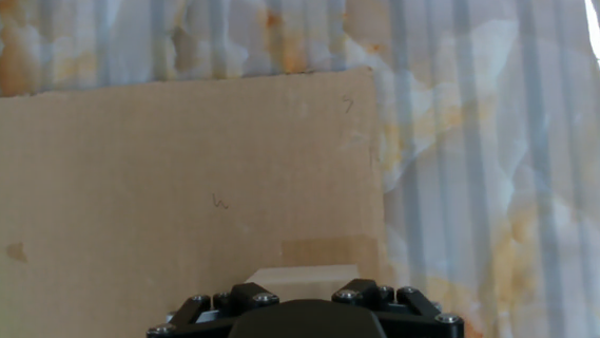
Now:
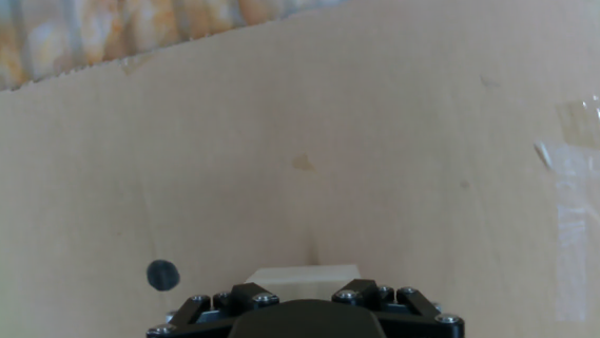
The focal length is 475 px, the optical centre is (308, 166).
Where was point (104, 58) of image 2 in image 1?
out of view
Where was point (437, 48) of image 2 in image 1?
[177, 157]
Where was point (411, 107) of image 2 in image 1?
[138, 215]
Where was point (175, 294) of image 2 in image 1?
out of view
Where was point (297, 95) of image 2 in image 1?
[28, 180]
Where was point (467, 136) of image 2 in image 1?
[187, 257]
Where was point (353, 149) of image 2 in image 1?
[70, 248]
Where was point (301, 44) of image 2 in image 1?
[42, 127]
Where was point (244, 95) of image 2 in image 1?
out of view
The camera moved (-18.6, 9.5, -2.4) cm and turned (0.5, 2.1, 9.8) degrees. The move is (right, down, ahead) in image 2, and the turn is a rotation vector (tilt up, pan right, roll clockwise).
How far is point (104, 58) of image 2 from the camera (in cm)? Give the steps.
In image 1: out of view, so can't triangulate
Depth by eye: about 35.2 cm
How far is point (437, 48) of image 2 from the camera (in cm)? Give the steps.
In image 1: (177, 157)
Lens distortion: small
Corrected for the turn = (177, 157) rotated by (-0.5, -2.1, -9.8) degrees = (159, 185)
Shift in x = 159 - 437 = -278 px
Pixels from centre = 159 - 308 = -149 px
Depth = (focal length * move right - pixels from centre * move ahead) / shift = (475 * (-18.6) - (-149) * (-2.4)) / (-278) = (-8835 - 357.6) / (-278) = -9192.6 / (-278) = 33.1 cm
